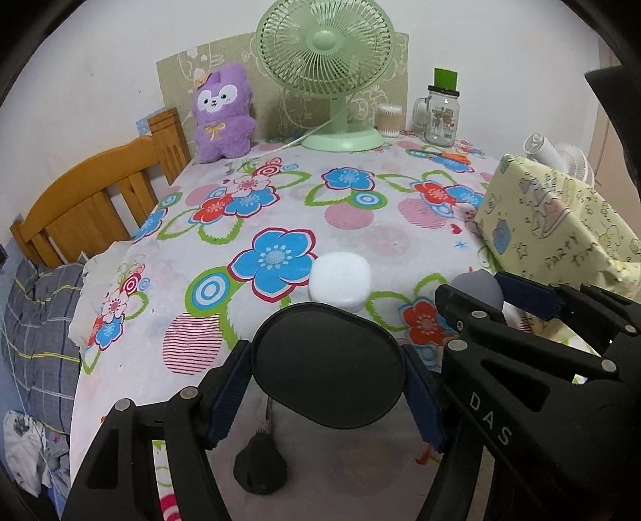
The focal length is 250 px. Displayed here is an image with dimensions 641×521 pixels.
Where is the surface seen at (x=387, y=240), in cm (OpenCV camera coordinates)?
(6.2, -3.9, 23.1)

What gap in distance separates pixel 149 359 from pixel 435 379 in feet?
0.653

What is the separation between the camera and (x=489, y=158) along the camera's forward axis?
426 mm

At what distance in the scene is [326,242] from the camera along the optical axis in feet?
0.766

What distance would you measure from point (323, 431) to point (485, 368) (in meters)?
0.101

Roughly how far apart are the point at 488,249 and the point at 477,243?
0.015 meters

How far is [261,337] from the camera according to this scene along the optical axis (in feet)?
0.387

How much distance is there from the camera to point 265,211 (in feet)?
0.917

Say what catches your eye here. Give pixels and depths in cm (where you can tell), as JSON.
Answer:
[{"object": "wooden chair", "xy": [92, 200]}, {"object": "black oval case", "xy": [327, 371], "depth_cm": 10.4}, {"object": "flowered table", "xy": [281, 209], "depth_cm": 28.1}]

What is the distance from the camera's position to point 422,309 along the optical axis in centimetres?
17.6

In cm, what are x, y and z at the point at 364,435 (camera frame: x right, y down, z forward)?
(2.4, 9.0, 12.1)

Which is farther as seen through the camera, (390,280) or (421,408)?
(390,280)

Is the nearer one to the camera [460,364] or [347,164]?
[460,364]

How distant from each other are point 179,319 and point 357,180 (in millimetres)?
280

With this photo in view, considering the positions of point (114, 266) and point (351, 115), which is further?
point (351, 115)

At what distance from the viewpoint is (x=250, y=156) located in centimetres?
43.1

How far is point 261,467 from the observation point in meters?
0.104

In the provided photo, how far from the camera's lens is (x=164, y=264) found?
229mm
